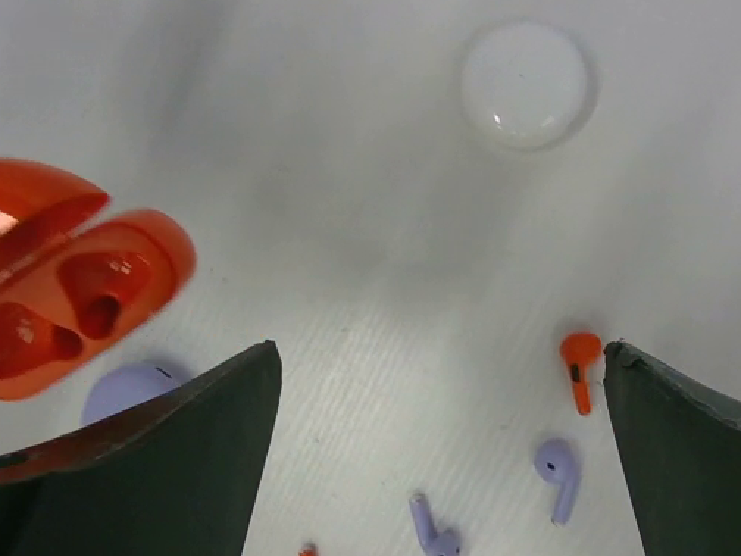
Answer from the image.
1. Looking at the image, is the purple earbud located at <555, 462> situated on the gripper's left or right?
right
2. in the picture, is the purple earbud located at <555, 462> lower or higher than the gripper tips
lower
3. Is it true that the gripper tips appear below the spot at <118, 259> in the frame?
yes
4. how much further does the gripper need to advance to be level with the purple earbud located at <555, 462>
0.6 centimetres
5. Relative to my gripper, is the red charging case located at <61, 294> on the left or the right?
left
